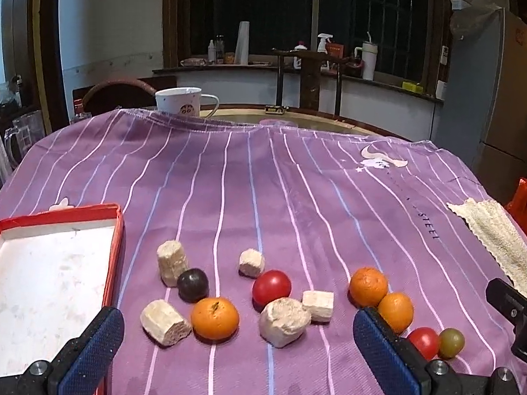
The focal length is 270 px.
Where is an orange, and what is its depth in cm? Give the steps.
Location: (214, 317)
Endpoints: (190, 319), (238, 319)
Span in the image = 238 − 190 = 48 px
True span ≈ 3.5 cm
Distance from the camera = focal length × true span ÷ span in the image = 270 × 3.5 ÷ 48 = 19.7 cm
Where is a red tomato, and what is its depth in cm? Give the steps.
Location: (273, 285)
Endpoints: (252, 295), (289, 278)
Span in the image = √((289 − 252)² + (295 − 278)²) = 41 px
True span ≈ 3.3 cm
Distance from the camera = focal length × true span ÷ span in the image = 270 × 3.3 ÷ 41 = 21.7 cm
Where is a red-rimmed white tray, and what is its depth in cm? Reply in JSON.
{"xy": [37, 277], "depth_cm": 23.7}
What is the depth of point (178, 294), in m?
0.229
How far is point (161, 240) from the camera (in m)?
0.285
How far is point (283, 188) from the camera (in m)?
0.367
